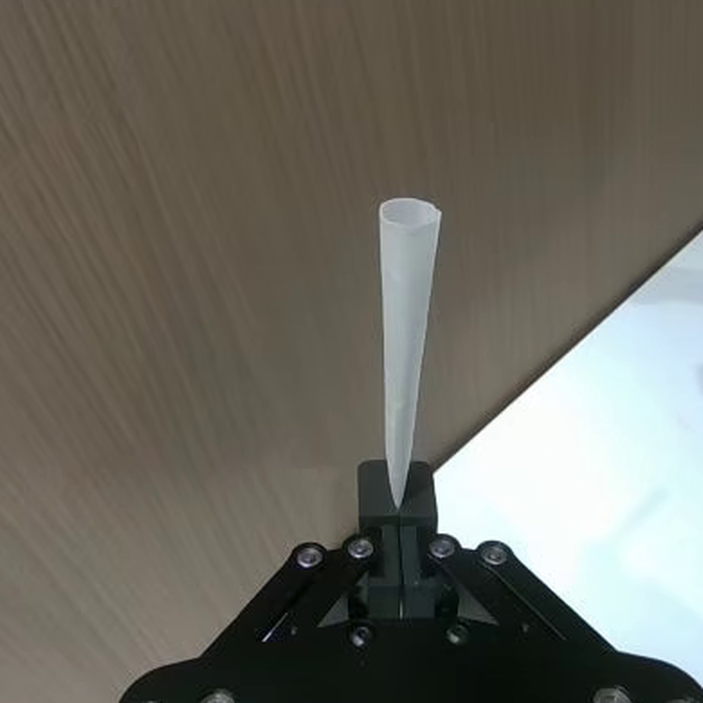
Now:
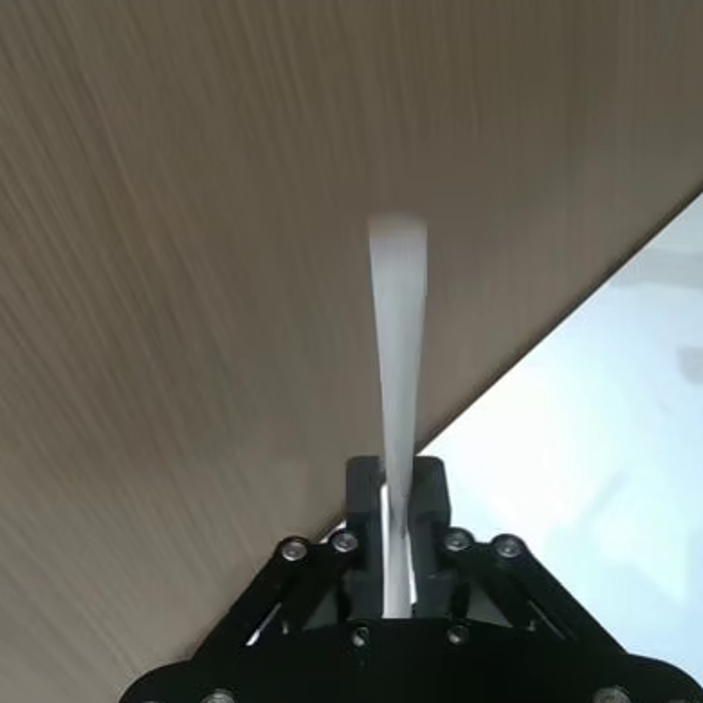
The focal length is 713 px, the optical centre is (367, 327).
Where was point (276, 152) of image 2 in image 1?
[302, 179]
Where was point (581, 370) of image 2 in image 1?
[601, 386]
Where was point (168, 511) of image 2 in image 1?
[199, 519]
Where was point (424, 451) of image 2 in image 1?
[446, 465]
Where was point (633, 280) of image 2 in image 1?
[653, 298]
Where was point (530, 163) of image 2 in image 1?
[548, 185]
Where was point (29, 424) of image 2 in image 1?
[72, 435]
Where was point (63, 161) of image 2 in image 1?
[106, 191]
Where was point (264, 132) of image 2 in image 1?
[290, 161]
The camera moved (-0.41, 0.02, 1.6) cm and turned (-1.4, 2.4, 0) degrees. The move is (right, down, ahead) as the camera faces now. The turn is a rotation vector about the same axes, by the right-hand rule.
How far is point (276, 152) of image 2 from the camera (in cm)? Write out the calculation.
Same point in image 1: (302, 179)
Lens distortion: small
Without the rotation = (302, 179) rotated by (1.4, -2.4, 0) degrees = (271, 160)
Parallax in y = 160 − 152 = 8 px, too small to triangulate
Depth ≈ 30.0 cm
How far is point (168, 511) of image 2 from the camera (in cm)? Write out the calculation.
Same point in image 1: (199, 519)
Lens distortion: small
Without the rotation = (199, 519) rotated by (1.4, -2.4, 0) degrees = (168, 502)
Parallax in y = 502 − 511 = -9 px, too small to triangulate
Depth ≈ 33.6 cm
